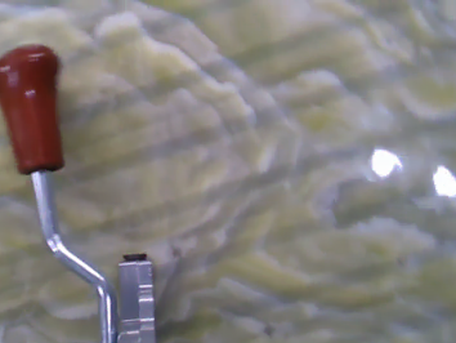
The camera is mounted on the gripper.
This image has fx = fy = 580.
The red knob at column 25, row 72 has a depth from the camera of 34 cm.
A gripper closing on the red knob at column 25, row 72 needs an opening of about 3 cm.
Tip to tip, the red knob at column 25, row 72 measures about 7 cm.
